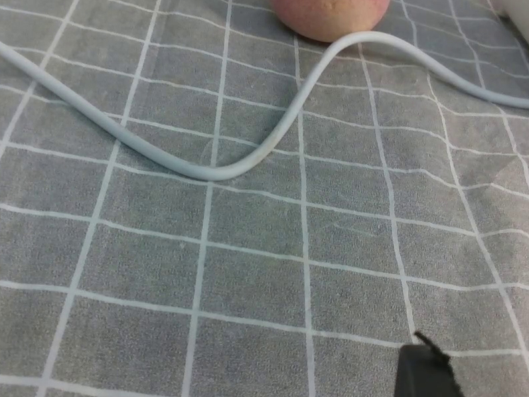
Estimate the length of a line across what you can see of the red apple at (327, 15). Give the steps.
True size ≈ 7.0 cm
Edges: (277, 15), (383, 15)
Apparent size = 383 − 277 = 106 px
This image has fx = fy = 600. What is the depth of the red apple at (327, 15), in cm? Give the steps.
Depth = focal length × true size ÷ apparent size = 600 × 7.0 ÷ 106 = 39.6 cm
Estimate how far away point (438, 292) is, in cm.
29.1
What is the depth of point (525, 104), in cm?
43.3
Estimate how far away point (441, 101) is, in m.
0.41
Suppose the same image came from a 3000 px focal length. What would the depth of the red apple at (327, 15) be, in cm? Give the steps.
Depth = focal length × true size ÷ apparent size = 3000 × 7.0 ÷ 106 = 198.1 cm
